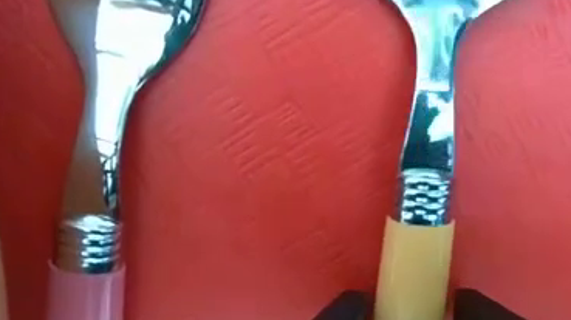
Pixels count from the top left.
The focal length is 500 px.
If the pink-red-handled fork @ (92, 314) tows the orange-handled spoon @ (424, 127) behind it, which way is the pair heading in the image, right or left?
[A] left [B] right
[A] left
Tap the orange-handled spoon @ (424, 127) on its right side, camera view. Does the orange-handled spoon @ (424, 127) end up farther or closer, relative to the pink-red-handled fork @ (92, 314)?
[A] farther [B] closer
[B] closer
